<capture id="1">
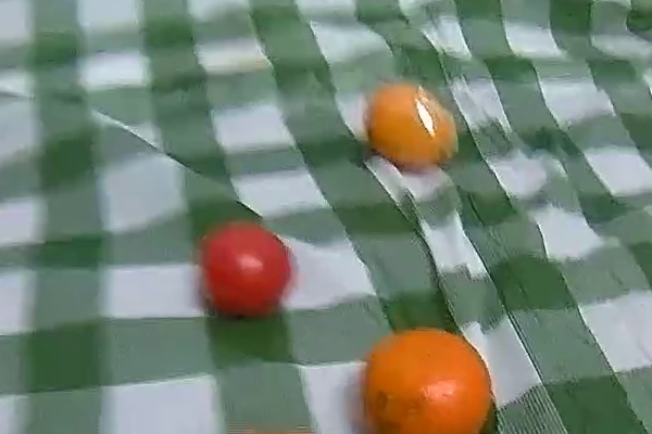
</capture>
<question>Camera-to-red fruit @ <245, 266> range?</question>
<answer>About 0.256 meters.</answer>
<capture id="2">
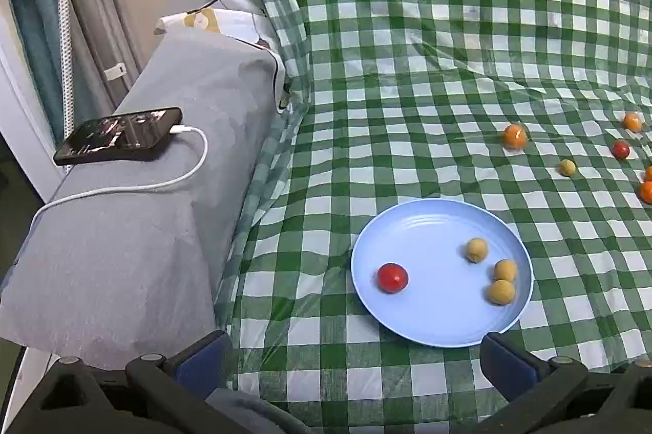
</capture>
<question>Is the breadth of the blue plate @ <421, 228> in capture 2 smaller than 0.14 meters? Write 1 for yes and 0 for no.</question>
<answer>0</answer>
